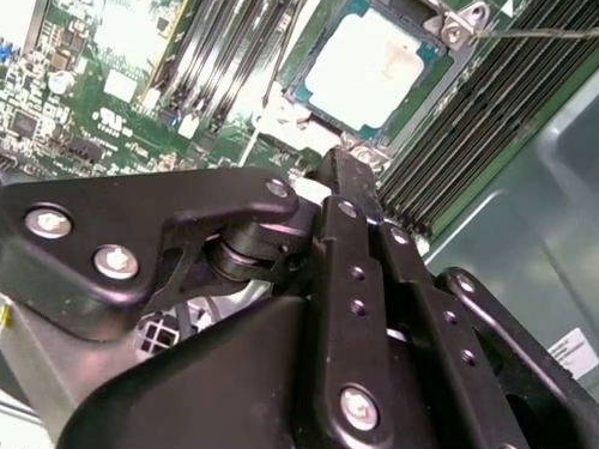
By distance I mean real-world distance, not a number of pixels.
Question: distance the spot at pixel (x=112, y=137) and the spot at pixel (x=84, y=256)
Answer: 7.5 inches

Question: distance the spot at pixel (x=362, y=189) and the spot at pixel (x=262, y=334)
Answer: 3.1 inches

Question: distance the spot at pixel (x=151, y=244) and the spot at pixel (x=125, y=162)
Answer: 7.4 inches

